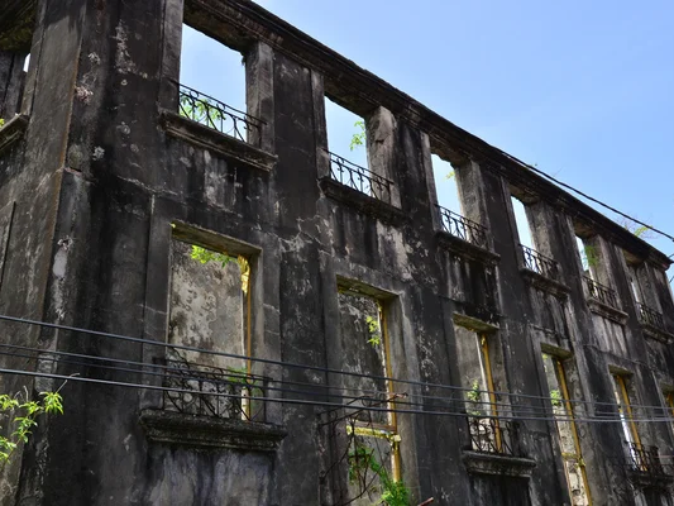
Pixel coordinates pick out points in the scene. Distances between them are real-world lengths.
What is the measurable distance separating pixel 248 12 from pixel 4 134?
3.69 m

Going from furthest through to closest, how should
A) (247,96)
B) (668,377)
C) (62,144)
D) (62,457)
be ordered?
(668,377) → (247,96) → (62,144) → (62,457)

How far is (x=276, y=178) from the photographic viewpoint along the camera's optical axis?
929cm

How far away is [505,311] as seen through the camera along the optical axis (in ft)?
38.5

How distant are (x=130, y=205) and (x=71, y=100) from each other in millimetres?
1293

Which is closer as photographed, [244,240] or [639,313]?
[244,240]

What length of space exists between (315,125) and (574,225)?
771 centimetres

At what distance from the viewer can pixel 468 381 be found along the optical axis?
43.1 feet

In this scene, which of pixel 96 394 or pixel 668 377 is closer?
pixel 96 394

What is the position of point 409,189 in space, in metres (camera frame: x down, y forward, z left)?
(-1.01, 11.34, -1.15)

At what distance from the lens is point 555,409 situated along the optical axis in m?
12.3

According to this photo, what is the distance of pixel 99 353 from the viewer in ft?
22.2

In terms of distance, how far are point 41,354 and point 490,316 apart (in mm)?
7091

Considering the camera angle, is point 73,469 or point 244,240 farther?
point 244,240

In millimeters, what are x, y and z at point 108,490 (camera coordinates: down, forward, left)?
(2074, 6308, 2001)

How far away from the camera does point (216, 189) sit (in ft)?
28.0

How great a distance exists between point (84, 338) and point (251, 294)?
89.2 inches

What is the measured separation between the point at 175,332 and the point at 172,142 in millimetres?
5066

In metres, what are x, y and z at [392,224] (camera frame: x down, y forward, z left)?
(-0.42, 10.60, -0.83)

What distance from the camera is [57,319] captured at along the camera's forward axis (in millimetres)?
6646

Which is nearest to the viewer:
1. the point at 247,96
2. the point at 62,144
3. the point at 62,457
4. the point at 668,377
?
the point at 62,457

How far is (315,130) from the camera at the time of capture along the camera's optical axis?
33.8 feet

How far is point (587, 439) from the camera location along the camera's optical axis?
12.4m
